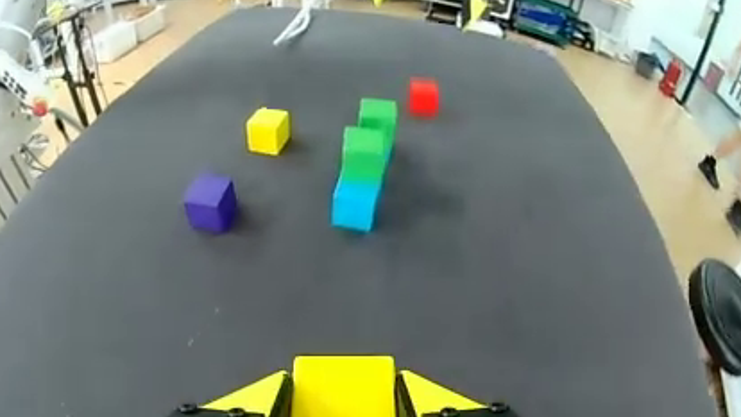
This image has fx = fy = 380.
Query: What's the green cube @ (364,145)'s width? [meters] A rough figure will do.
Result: About 0.03 meters
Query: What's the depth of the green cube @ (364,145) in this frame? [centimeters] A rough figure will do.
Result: About 26 centimeters
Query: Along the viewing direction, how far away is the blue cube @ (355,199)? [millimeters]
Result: About 273 millimeters
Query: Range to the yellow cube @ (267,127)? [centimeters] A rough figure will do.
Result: About 32 centimeters
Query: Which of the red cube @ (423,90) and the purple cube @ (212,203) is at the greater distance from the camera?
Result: The red cube
